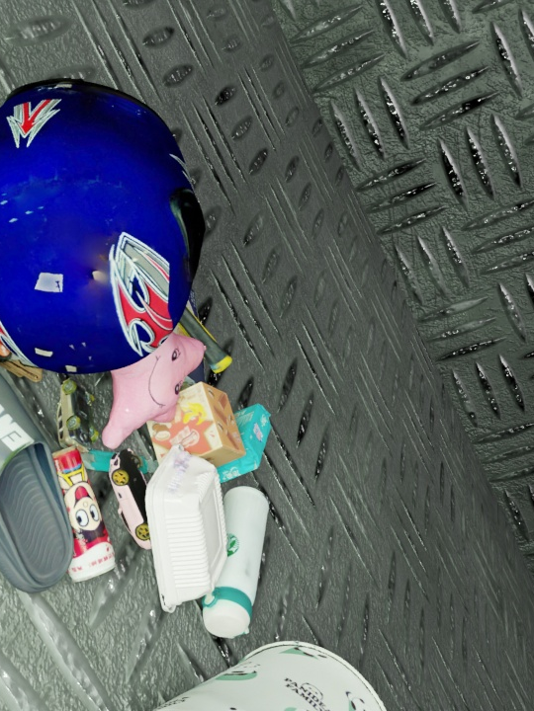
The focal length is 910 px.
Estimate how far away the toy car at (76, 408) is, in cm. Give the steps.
Edges: (68, 376), (68, 446)
Real span across the view ~ 8.0 cm
Span in the image = 446 - 376 = 70 px
Distance = focal length * real span / span in the image = 910 * 8.0 / 70 = 104.0 cm
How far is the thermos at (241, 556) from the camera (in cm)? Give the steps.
Edges: (252, 487), (220, 637)
Real span across the view ~ 20.6 cm
Span in the image = sqrt((252 - 220)**2 + (637 - 487)**2) = 153 px
Distance = focal length * real span / span in the image = 910 * 20.6 / 153 = 122.5 cm
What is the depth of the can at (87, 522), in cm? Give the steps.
Edges: (73, 446), (92, 578)
Real span across the view ~ 13.9 cm
Span in the image = sqrt((92 - 73)**2 + (578 - 446)**2) = 133 px
Distance = focal length * real span / span in the image = 910 * 13.9 / 133 = 95.1 cm
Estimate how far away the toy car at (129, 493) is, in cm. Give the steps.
Edges: (121, 450), (143, 548)
Real span across the view ~ 12.0 cm
Span in the image = sqrt((143 - 121)**2 + (548 - 450)**2) = 100 px
Distance = focal length * real span / span in the image = 910 * 12.0 / 100 = 109.2 cm
